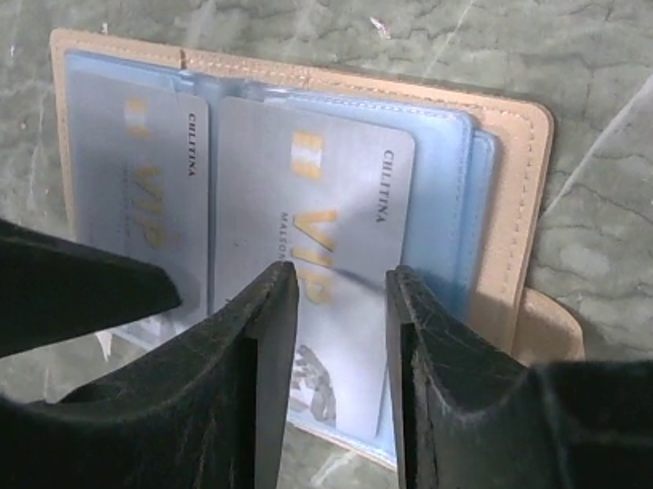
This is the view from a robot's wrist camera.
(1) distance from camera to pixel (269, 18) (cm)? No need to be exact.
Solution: 16 centimetres
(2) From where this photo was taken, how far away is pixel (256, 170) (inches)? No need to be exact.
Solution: 7 inches
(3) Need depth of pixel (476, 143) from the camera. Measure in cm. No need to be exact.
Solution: 13 centimetres
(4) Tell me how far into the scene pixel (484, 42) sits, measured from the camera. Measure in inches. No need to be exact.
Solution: 5 inches
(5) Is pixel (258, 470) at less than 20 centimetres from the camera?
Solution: yes
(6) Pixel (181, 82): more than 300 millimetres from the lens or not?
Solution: no
